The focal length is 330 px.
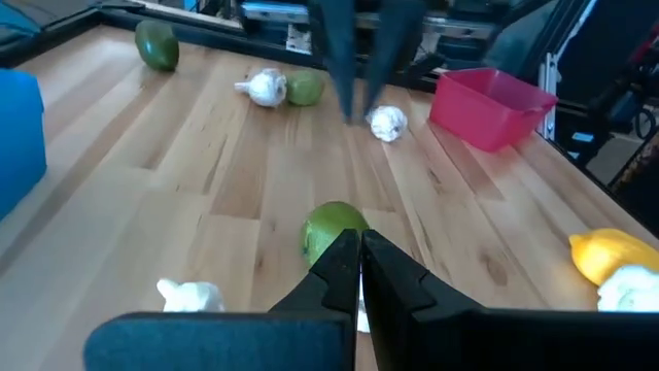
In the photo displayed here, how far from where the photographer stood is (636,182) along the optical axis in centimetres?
183.1

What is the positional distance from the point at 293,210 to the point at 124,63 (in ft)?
1.057

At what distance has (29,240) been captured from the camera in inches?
7.93

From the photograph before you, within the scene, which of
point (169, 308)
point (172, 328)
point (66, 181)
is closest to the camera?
point (172, 328)

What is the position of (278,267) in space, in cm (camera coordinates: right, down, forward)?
(-3.7, 5.4, 23.0)

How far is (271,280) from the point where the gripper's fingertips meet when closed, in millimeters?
128

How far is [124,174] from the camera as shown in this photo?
265 mm

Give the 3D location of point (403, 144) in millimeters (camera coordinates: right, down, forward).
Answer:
(90, -55, 419)

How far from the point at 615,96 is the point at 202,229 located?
2.720 feet

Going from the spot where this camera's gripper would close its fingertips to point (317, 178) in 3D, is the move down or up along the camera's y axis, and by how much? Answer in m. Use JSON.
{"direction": "up", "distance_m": 0.028}

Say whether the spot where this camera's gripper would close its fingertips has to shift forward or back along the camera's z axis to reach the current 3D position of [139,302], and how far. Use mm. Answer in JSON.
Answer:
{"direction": "forward", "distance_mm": 78}

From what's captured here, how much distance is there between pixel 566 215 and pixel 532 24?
0.382 metres

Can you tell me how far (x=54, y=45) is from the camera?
0.405m

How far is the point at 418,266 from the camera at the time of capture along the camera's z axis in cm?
7.7

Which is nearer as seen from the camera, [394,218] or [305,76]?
[394,218]

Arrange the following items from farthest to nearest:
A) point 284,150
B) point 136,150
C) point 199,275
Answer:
point 284,150, point 136,150, point 199,275

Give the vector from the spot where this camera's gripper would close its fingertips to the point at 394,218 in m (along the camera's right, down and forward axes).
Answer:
(0.047, 0.008, 0.191)

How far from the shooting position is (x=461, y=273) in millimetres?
266

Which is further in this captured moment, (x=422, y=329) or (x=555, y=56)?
(x=555, y=56)

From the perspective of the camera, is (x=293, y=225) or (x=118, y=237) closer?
(x=118, y=237)

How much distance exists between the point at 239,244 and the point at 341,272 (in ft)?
0.587

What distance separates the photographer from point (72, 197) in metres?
0.235

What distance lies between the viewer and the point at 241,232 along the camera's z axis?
247 mm

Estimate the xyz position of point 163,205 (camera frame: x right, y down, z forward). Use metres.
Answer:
(-0.126, 0.013, 0.249)

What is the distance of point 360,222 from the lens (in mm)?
230

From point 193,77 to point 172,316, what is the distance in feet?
1.492

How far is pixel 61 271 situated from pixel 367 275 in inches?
7.79
